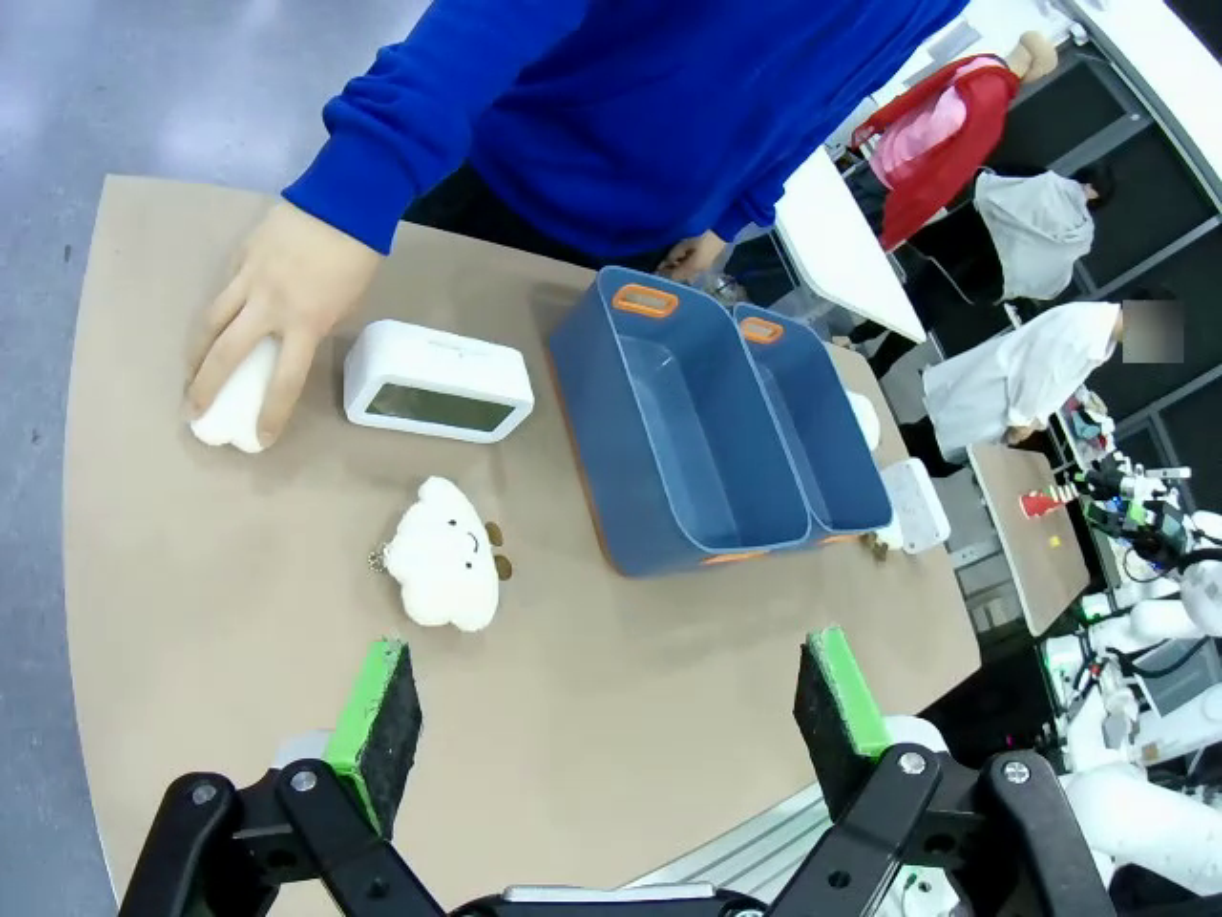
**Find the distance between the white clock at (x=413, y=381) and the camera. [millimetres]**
456 millimetres

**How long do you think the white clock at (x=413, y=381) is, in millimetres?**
143 millimetres

